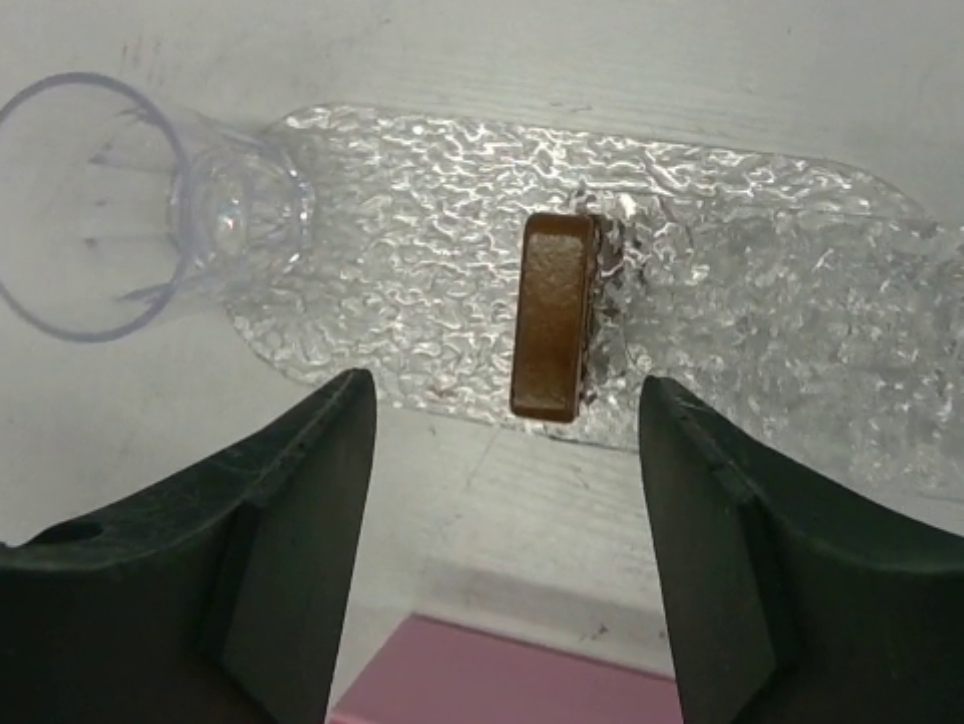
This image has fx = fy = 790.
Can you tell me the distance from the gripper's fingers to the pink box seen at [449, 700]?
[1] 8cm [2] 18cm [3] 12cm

[2] 18cm

